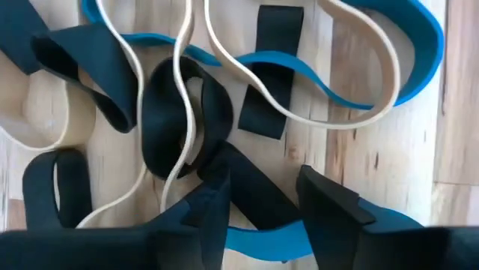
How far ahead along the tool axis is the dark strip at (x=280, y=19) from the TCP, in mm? 21 mm
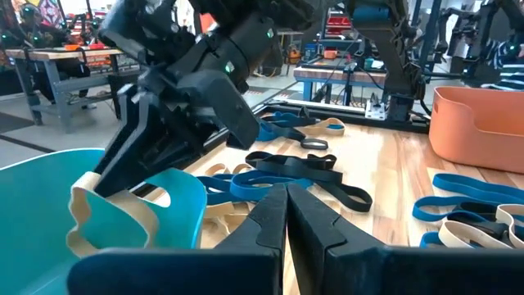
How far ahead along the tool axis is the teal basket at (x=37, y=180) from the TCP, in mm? 119 mm
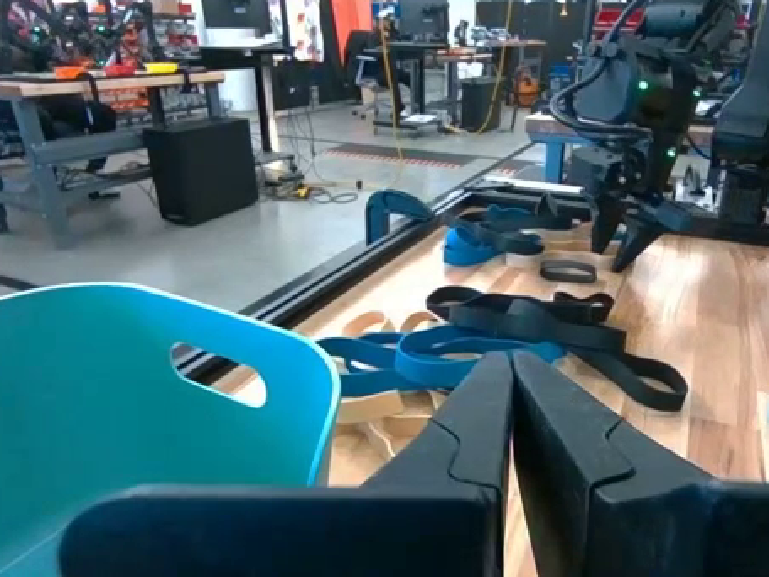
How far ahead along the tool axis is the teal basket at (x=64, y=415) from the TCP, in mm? 130 mm
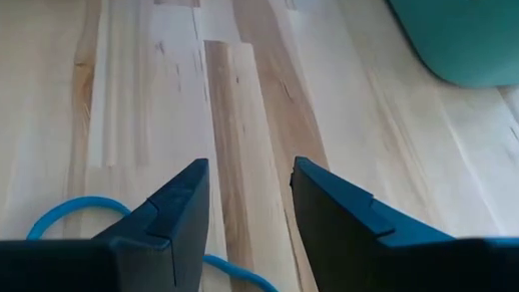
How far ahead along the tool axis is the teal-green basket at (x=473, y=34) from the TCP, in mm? 184 mm
